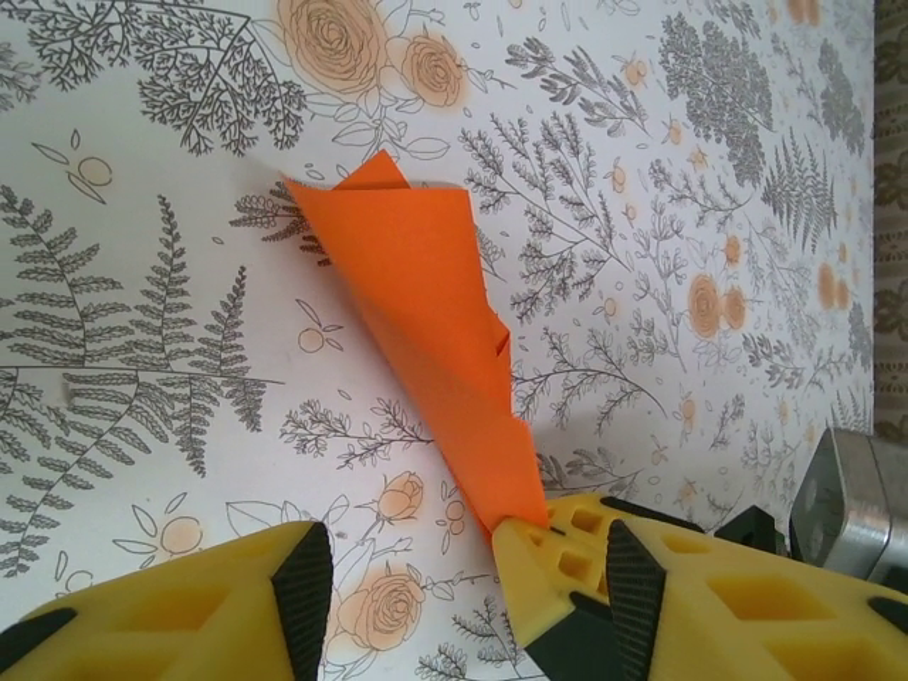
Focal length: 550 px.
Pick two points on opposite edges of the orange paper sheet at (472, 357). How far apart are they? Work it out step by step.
Physical span ≈ 12.1 cm
Endpoints: (363, 166), (539, 474)
Span in the image = √((539 − 363)² + (474 − 166)²) = 355 px
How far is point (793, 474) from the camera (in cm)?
42.2
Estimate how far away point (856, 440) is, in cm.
15.3
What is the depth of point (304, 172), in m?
0.178
